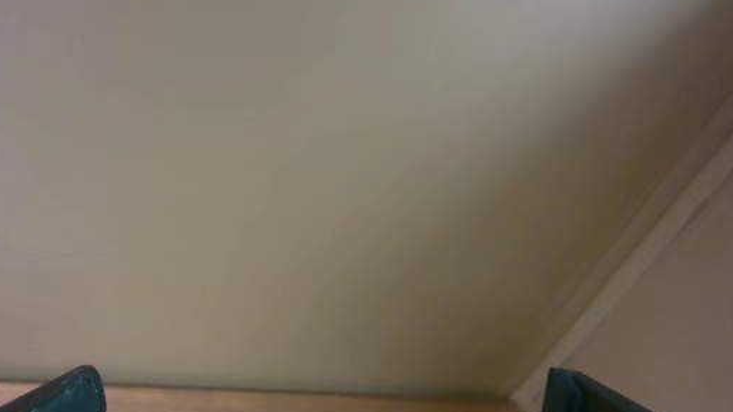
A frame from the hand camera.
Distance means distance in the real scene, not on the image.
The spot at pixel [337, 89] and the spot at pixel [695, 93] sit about 37.7 centimeters from each other.
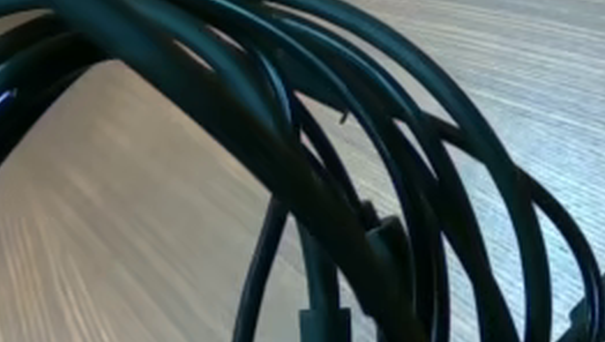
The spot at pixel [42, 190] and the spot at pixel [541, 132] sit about 43.4 centimeters from each other.
